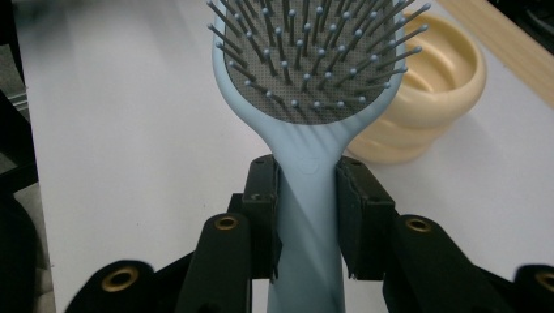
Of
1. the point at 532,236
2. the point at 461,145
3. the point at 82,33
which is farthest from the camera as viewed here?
the point at 82,33

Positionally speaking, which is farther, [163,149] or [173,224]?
[163,149]

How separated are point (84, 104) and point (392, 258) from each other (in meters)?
0.338

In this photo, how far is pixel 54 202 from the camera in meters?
0.255

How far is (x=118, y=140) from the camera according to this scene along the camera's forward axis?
0.282 m

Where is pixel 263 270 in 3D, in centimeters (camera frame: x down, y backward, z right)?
(2.8, -7.1, -0.3)

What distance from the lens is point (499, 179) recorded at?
269 mm

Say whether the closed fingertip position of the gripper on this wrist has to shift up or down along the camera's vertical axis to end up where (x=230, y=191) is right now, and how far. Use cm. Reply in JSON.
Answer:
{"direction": "down", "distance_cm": 2.5}

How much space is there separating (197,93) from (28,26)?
0.782 ft

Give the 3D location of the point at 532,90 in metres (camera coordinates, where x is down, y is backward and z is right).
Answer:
(-0.073, -0.314, 0.284)

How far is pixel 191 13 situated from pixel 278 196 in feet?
1.152

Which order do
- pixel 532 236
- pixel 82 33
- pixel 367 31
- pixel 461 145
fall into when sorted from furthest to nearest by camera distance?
pixel 82 33, pixel 461 145, pixel 532 236, pixel 367 31

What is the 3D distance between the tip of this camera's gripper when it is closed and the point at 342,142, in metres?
0.029

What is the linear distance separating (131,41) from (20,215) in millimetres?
236

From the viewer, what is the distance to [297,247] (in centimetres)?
8.3

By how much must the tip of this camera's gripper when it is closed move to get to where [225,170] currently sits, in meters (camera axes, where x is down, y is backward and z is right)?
(0.007, -0.157, -0.057)

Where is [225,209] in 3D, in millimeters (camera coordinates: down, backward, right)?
(47, -254, -46)

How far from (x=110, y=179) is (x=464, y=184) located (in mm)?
333

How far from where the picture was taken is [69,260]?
0.235 m

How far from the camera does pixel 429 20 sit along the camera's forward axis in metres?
0.223

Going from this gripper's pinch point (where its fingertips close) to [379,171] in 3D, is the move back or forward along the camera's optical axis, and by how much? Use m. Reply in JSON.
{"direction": "forward", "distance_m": 0.158}

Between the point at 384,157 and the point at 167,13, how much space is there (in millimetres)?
314

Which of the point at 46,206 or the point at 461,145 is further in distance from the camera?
the point at 461,145

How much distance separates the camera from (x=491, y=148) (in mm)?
283

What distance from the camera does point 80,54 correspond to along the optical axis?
328 millimetres

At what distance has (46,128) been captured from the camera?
287 millimetres

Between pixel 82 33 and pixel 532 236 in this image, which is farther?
pixel 82 33
